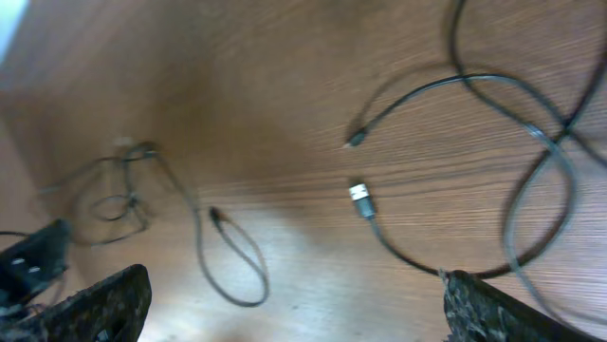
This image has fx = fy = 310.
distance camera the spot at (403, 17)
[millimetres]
217 millimeters
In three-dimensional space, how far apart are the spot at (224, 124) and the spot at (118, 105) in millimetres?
243 millimeters
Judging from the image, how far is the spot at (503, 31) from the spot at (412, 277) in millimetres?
207 millimeters
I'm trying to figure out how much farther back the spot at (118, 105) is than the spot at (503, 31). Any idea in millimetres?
297 millimeters
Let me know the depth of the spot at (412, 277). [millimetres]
281 millimeters
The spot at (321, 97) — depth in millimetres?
274 millimeters
